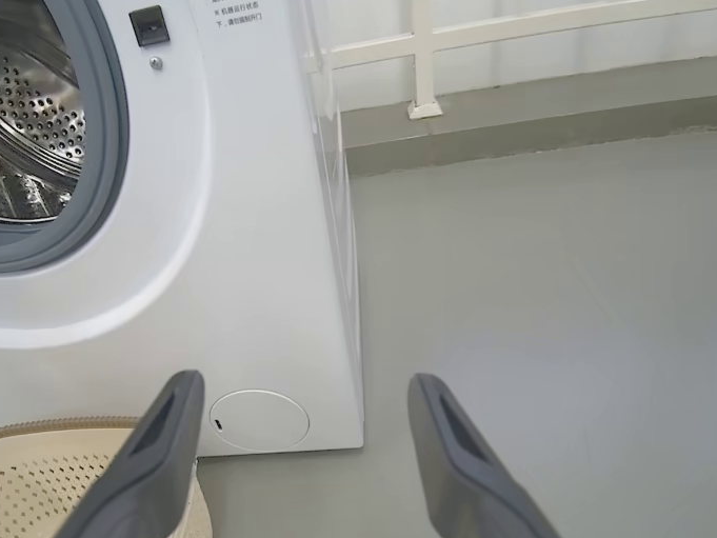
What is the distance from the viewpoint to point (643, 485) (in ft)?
1.658

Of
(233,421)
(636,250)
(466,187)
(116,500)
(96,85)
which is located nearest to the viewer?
(116,500)

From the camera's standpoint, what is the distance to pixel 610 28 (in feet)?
4.027

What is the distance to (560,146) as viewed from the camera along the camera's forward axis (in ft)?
3.834

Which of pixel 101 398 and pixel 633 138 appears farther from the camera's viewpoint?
pixel 633 138

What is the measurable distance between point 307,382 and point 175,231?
191 millimetres

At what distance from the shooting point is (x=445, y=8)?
110.5 cm

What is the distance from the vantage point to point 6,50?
59.9 cm

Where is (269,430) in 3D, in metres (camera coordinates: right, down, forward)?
(-0.094, 0.170, 0.526)

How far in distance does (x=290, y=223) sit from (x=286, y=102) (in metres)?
0.089

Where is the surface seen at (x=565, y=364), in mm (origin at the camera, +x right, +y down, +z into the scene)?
(245, 116, 648)

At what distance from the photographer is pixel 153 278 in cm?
42.8

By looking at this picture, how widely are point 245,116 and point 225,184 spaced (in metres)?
0.052

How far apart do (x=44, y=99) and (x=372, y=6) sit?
26.42 inches

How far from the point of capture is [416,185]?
110.1 cm

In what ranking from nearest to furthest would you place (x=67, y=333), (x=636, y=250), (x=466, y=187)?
1. (x=67, y=333)
2. (x=636, y=250)
3. (x=466, y=187)

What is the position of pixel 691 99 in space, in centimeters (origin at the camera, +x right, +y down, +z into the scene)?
(66.1, -33.8, 113.3)

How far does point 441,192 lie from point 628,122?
0.425 m

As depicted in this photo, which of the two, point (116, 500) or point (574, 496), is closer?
point (116, 500)

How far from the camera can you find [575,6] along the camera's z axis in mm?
1108

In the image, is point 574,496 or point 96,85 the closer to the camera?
point 96,85

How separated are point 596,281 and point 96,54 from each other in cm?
69.3

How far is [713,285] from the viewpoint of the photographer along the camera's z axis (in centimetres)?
73.6
